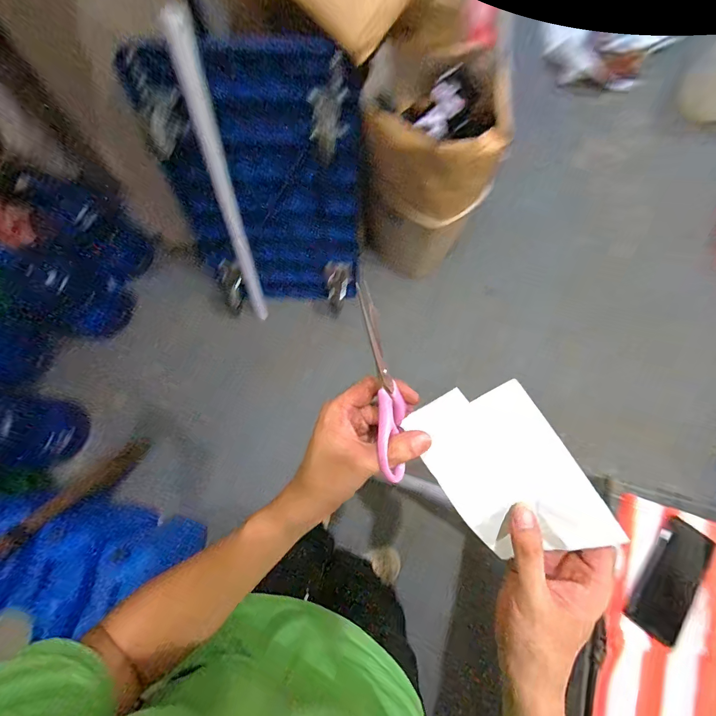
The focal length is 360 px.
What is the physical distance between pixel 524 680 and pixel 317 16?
1145 mm

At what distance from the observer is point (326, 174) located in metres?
1.188

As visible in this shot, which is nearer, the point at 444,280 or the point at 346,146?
the point at 346,146

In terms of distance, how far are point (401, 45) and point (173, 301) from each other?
107.4 cm

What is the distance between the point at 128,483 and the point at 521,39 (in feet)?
8.307

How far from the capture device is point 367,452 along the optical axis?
302mm

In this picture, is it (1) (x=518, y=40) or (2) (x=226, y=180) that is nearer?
(2) (x=226, y=180)

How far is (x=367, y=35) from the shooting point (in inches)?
31.30

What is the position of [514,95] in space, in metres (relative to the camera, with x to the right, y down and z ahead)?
(0.825, -1.387, 1.901)

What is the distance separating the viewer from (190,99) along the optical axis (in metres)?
0.892

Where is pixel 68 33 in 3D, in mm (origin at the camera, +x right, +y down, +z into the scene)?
(-559, -628, 697)

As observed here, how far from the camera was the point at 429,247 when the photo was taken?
4.555ft

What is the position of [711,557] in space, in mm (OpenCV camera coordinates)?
(521, 294, 531)

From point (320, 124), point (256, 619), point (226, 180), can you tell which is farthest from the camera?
point (226, 180)

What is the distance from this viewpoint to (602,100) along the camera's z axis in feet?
6.335

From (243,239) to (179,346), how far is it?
0.503 metres

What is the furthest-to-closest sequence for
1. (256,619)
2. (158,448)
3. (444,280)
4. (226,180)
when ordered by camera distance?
(444,280)
(158,448)
(226,180)
(256,619)

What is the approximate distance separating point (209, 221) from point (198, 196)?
96mm

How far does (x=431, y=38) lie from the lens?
89.8 cm

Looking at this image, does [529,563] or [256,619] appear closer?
[529,563]

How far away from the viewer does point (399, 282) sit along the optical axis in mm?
1475

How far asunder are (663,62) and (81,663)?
2.813m

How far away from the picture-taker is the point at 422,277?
4.784 feet
